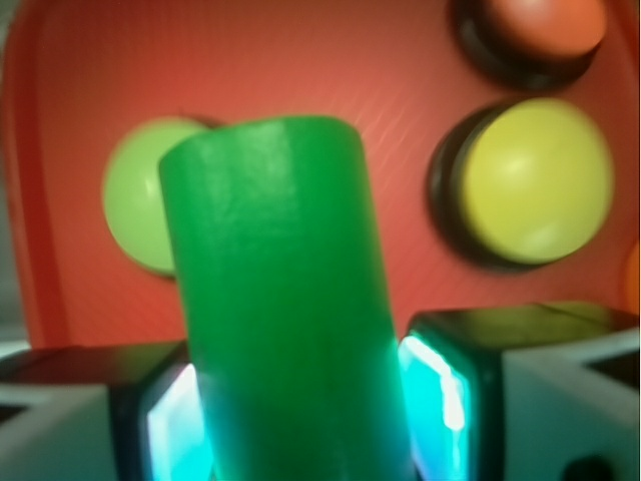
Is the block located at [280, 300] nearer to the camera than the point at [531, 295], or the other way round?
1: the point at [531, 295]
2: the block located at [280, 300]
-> 2
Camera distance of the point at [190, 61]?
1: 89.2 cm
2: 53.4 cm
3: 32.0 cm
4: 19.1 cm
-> 4
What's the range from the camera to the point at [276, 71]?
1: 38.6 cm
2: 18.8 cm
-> 2
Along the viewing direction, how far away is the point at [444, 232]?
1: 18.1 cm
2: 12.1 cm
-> 1
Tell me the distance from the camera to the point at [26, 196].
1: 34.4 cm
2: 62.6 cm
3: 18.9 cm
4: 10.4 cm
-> 3
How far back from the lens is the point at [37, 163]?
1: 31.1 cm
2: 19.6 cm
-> 2
